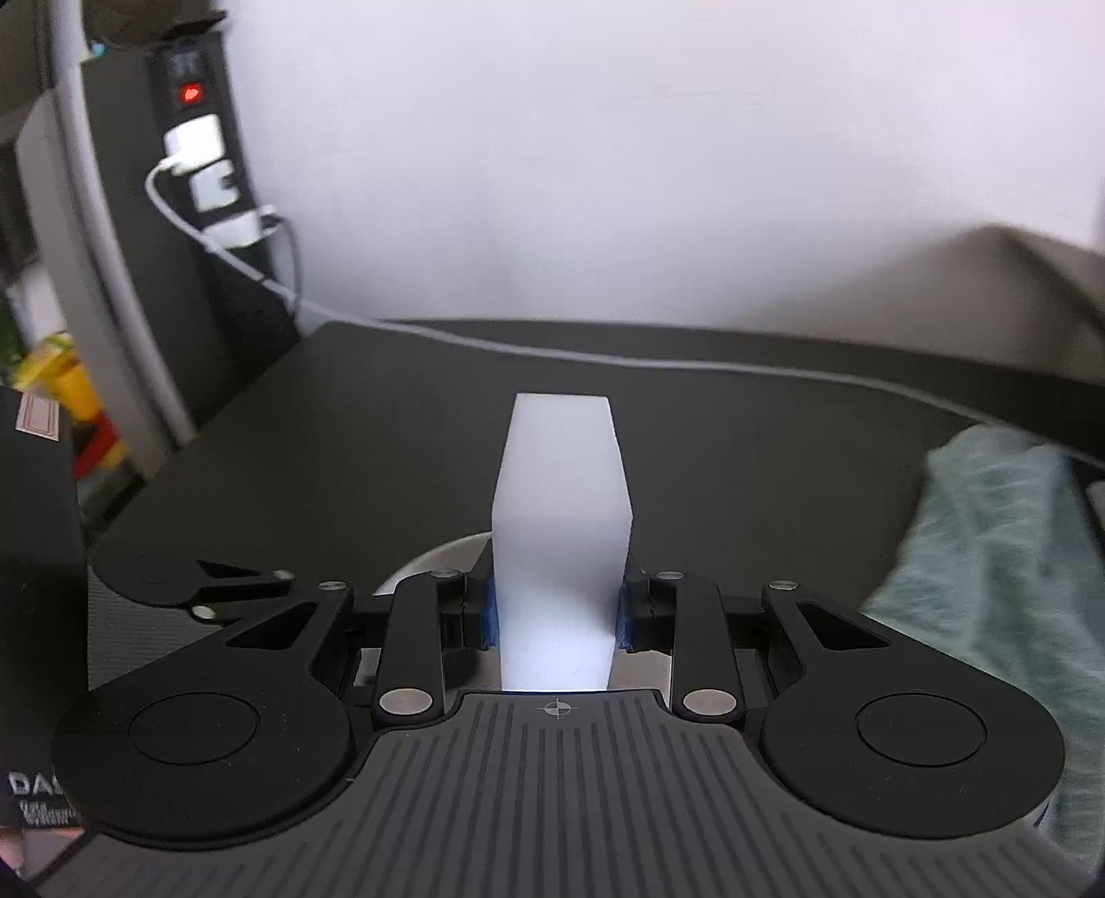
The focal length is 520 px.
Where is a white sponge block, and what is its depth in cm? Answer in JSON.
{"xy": [561, 516], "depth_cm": 10.5}
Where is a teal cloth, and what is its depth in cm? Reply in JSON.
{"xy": [995, 581], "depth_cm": 16.6}
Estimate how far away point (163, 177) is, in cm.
37.9
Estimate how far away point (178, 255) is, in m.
0.438
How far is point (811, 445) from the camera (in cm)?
31.4
